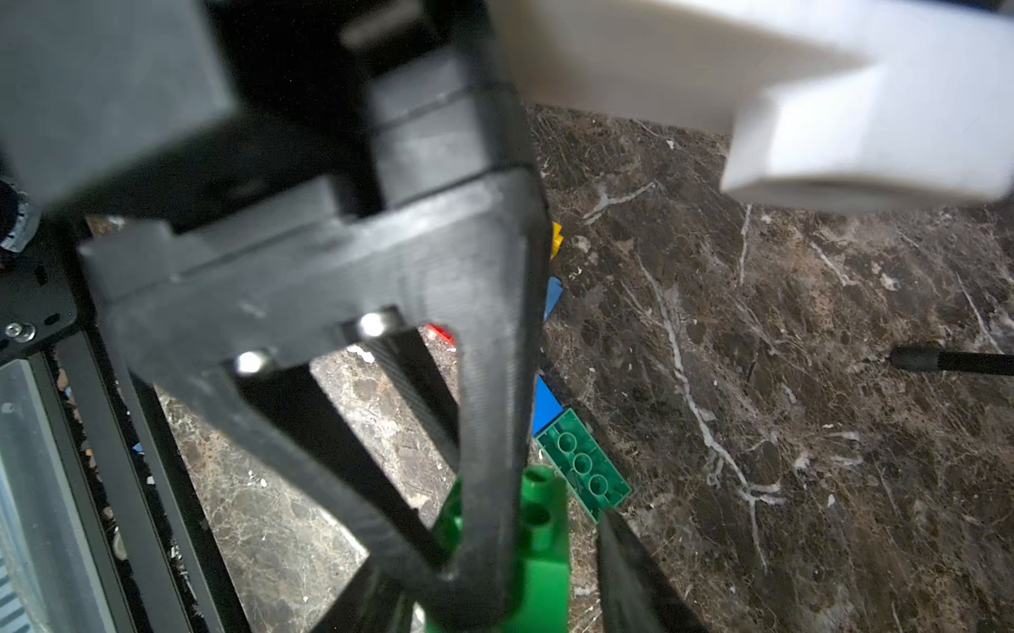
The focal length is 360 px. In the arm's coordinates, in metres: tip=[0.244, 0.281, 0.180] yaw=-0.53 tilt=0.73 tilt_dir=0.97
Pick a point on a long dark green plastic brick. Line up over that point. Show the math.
Long dark green plastic brick: at (597, 482)
Where the gripper would land: (504, 527)
Gap right in the picture ~ 0.074 m
Gap up in the picture ~ -0.008 m (as if seen from straight overhead; perspective puts the point's pixel above the landing spot)
Picture right, in the arm's axes = (cos(yaw), sin(yaw)) = (cos(-0.53), sin(-0.53)) = (0.863, -0.506)
Picture up, in the arm's axes = (-sin(yaw), cos(yaw)) = (0.506, 0.863)
Move = gap right * picture right + gap up * picture up = 0.074 * (0.863, -0.506) + (-0.008) * (0.506, 0.863) = (0.060, -0.044) m
Goal = tip + move = (0.244, 0.281) + (0.060, -0.044) = (0.304, 0.237) m
Length of the move = sqrt(0.060**2 + (-0.044)**2) = 0.074 m
Lined up before moving (within 0.02 m)? 0.074 >= 0.02, so no
